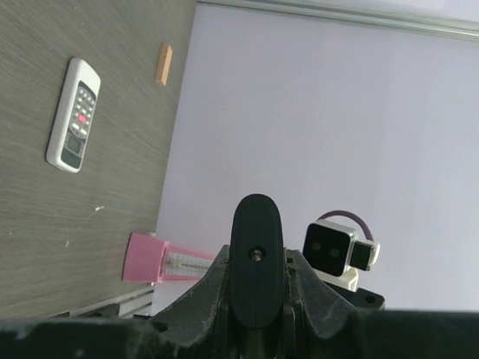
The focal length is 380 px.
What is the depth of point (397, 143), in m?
0.901
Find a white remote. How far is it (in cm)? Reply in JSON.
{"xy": [74, 116], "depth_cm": 44.5}
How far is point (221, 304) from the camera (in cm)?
8.9
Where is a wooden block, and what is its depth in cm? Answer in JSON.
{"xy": [166, 51], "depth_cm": 72.4}
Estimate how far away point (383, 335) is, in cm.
3.3
